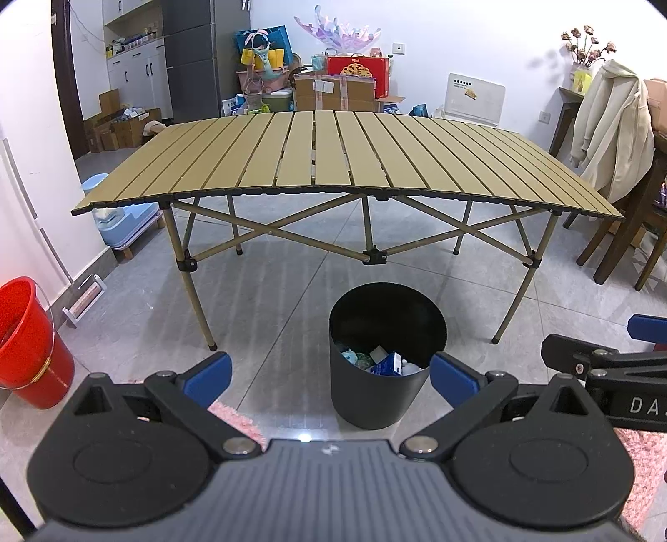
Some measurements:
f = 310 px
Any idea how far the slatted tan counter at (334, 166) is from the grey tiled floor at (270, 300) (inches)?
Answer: 21.8 inches
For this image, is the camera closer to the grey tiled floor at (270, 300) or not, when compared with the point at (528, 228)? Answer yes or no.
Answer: Yes
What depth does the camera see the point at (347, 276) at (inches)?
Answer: 41.4 inches
